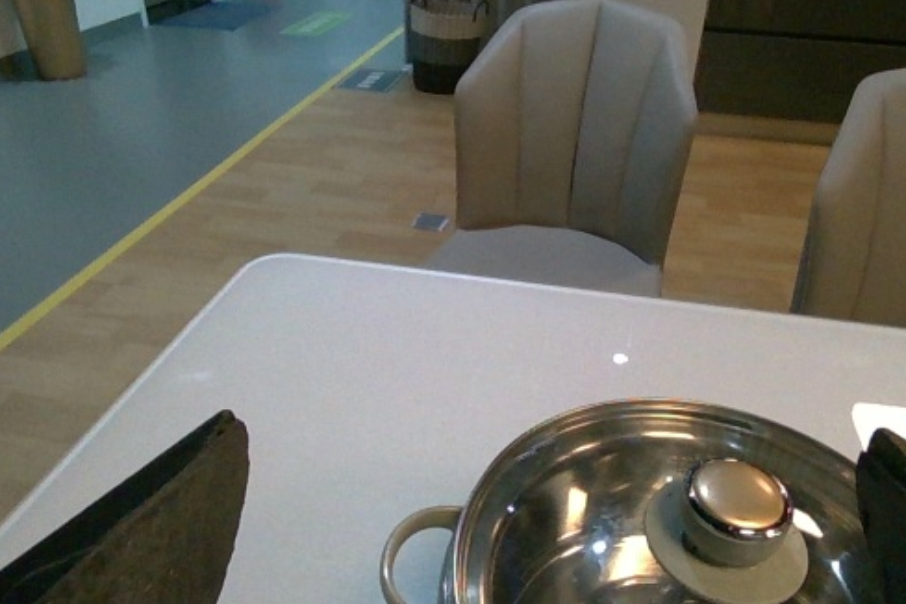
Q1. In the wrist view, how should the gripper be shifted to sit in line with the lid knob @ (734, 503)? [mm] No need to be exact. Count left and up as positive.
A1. (-95, -158)

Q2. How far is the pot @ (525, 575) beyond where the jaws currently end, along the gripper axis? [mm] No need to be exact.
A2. 180

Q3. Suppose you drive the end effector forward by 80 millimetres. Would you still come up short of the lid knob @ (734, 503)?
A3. yep

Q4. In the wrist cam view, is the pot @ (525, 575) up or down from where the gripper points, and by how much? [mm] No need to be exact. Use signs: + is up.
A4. -251

